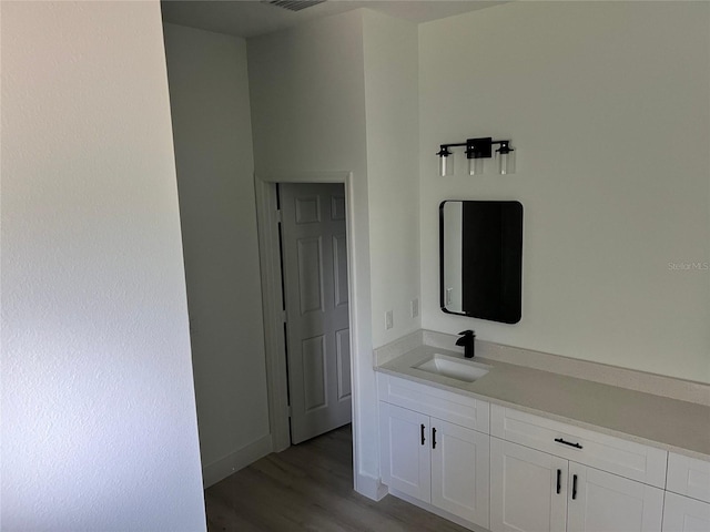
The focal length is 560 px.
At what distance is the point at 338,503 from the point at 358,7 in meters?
2.86

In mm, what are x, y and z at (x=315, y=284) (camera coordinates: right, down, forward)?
(-293, 136, 4137)

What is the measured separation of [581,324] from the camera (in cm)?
298

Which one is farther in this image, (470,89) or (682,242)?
(470,89)

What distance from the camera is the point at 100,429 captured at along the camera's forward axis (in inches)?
53.4

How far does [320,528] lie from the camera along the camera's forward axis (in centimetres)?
319

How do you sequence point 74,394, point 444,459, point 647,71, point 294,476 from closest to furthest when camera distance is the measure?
1. point 74,394
2. point 647,71
3. point 444,459
4. point 294,476

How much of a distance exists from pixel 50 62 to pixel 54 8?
12 centimetres

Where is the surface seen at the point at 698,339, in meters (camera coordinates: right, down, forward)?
(1.62, 0.35, 2.62)

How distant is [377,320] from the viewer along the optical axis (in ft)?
10.8

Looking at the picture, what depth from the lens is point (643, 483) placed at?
241cm

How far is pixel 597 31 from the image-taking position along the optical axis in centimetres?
273

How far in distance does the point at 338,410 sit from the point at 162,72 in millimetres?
3417

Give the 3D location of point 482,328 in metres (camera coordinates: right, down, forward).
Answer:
(0.77, 0.38, 3.39)

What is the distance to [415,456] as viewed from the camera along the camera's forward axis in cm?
321

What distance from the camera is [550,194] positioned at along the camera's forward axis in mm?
2992

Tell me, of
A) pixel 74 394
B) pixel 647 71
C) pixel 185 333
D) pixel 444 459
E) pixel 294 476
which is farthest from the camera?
pixel 294 476

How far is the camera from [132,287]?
4.58ft

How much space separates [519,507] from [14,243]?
2594 mm

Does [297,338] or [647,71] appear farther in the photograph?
[297,338]

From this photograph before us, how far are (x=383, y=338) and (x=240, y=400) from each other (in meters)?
1.15

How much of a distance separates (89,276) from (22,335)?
189 mm
